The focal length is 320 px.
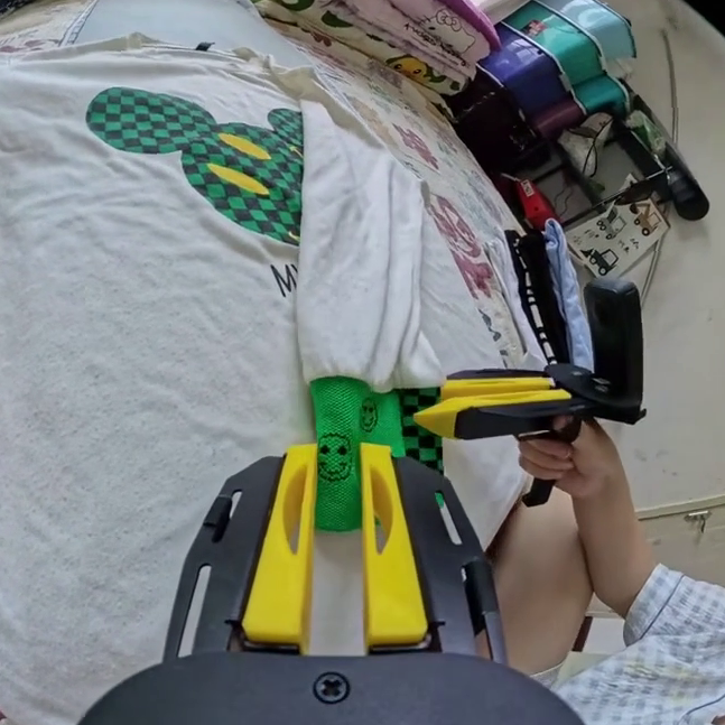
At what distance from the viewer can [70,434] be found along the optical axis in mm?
118

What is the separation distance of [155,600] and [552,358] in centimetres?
76.9

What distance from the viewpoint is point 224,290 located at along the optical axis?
8.47 inches

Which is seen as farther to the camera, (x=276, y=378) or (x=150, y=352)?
(x=276, y=378)

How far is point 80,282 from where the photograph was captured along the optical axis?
0.489ft

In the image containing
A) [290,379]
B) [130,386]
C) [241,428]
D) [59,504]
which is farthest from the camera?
[290,379]

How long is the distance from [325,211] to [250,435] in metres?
0.23

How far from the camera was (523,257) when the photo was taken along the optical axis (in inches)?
27.16

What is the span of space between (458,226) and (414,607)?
0.74m

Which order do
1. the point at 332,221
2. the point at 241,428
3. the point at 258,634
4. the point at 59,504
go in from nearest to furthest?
the point at 258,634, the point at 59,504, the point at 241,428, the point at 332,221

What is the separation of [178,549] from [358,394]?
6.09 inches

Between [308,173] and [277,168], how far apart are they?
0.111 ft

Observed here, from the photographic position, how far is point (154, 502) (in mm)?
133

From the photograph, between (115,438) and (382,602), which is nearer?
(382,602)

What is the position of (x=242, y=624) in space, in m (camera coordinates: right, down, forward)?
(-0.026, 0.055, 0.048)

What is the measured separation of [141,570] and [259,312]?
0.19m

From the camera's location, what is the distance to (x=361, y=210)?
355 mm

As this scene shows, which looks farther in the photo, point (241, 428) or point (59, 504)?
point (241, 428)

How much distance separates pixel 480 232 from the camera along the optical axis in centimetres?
76.6

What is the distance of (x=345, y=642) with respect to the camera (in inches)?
6.45

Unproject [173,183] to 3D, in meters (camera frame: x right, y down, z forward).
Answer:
(-0.152, -0.162, 0.220)

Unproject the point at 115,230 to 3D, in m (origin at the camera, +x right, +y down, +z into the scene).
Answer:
(-0.168, -0.106, 0.175)

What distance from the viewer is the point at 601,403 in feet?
0.61
